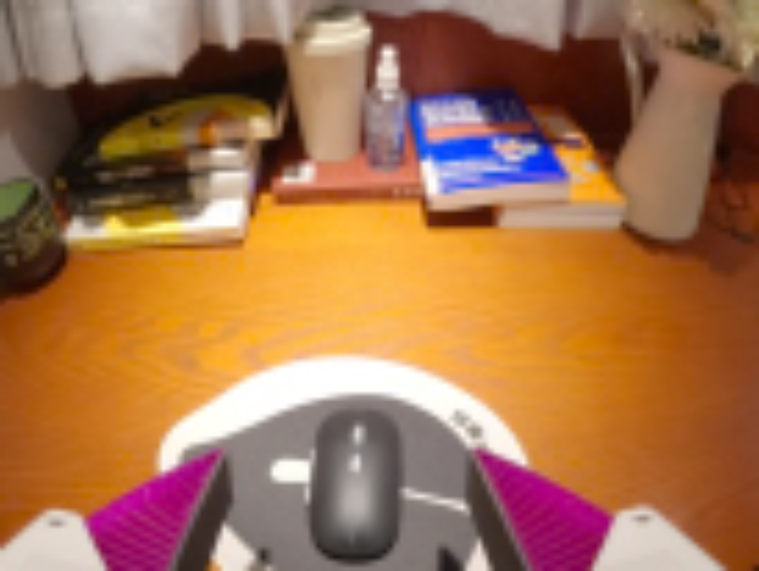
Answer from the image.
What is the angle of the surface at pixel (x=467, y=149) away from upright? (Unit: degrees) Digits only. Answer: 84
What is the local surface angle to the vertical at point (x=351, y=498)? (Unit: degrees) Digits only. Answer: 82
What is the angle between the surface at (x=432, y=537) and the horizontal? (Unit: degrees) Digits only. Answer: 1
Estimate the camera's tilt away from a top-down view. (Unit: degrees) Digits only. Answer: 43
